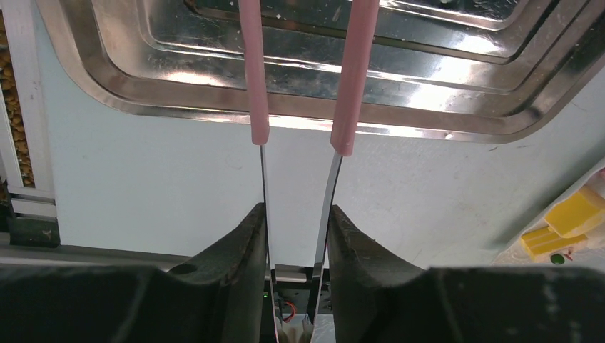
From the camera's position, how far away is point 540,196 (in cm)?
36.1

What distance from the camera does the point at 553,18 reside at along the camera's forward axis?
198 mm

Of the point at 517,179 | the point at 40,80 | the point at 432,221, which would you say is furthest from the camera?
the point at 432,221

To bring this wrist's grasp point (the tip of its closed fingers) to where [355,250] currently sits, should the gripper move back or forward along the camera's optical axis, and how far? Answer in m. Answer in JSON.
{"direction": "back", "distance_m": 0.063}

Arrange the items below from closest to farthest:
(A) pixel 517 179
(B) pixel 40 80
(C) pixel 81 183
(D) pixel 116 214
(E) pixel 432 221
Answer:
(B) pixel 40 80 < (C) pixel 81 183 < (D) pixel 116 214 < (A) pixel 517 179 < (E) pixel 432 221

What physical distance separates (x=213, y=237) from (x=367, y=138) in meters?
0.192

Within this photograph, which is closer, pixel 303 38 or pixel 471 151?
pixel 303 38

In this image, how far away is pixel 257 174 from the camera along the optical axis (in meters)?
0.267

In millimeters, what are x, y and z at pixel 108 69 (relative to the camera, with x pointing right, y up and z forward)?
(-115, 60, 177)

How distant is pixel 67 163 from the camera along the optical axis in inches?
8.97

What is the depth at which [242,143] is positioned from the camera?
23.8 cm

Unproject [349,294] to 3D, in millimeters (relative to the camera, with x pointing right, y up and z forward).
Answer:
(10, -26, 66)

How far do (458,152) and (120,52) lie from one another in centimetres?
27.5

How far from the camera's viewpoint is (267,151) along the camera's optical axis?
248mm

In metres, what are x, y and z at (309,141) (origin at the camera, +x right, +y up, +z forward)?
(0.004, 0.025, 0.247)

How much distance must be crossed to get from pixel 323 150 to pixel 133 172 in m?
0.154

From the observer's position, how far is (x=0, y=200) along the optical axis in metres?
0.271

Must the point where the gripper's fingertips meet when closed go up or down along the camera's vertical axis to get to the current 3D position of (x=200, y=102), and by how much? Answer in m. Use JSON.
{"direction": "up", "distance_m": 0.063}

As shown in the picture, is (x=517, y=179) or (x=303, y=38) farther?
(x=517, y=179)

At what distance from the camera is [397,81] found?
0.216m

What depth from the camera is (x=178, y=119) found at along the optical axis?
0.702ft

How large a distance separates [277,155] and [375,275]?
195mm

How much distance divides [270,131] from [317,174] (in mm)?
65

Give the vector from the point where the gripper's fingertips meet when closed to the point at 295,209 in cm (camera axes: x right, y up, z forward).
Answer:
(-0.7, -1.9, 16.2)

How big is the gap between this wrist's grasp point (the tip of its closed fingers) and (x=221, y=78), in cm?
10.4

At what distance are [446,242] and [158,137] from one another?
1.239ft

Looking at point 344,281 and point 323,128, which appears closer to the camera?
point 344,281
